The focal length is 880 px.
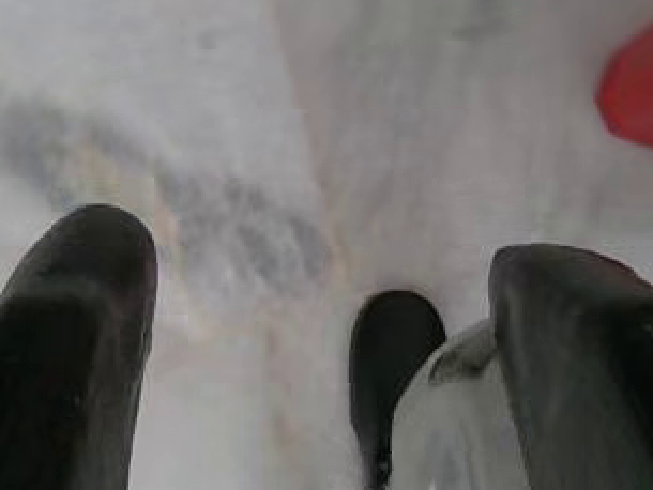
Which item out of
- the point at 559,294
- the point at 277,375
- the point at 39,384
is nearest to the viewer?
the point at 39,384

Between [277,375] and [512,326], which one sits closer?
[512,326]

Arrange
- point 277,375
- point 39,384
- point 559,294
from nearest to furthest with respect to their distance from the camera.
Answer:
point 39,384
point 559,294
point 277,375

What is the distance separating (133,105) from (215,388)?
217 mm

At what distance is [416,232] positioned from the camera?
0.643 m

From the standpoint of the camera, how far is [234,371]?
0.631 meters

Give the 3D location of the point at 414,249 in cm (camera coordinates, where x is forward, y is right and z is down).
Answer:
(64.2, 6.3, 0.3)

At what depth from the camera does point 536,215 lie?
0.648 metres

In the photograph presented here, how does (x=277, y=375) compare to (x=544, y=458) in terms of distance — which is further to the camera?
(x=277, y=375)

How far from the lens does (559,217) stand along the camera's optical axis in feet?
2.127

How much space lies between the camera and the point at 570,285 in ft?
0.282

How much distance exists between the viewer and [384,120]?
0.649 m

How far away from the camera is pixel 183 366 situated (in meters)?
0.630

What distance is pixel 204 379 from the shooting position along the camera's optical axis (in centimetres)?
63.0

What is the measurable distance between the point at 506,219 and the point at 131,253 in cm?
57.3

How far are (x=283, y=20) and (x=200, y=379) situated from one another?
274 mm

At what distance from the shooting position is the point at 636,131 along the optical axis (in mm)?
634

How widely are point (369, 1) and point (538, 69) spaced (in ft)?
0.445

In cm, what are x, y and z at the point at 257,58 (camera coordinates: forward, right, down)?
(64.8, -5.2, -13.9)

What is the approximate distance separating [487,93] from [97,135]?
291 millimetres

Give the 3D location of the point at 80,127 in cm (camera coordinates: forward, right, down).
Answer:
(64.0, -18.5, -8.8)

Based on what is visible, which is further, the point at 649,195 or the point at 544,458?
the point at 649,195

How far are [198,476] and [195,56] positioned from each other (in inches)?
12.10
